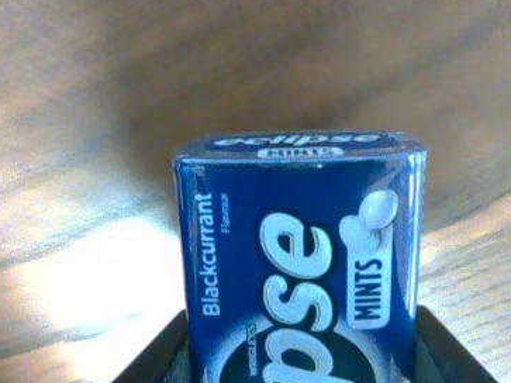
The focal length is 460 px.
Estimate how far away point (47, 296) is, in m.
0.116
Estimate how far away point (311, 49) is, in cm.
10.0
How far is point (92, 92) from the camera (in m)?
0.100
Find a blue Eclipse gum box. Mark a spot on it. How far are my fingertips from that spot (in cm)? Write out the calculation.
Where the fingertips would meet: pixel (294, 344), depth ≈ 9.5 cm
Blue Eclipse gum box: pixel (301, 200), depth ≈ 7.2 cm
Ahead = object depth - fingertip depth = 7.2 - 9.5 = -2.3 cm
Right of the fingertips ≈ 0.1 cm
Down from the fingertips ≈ -3.1 cm
Distance = √(ahead² + right² + down²) = √((-2.3)² + 0.1² + (-3.1)²) = 3.9 cm
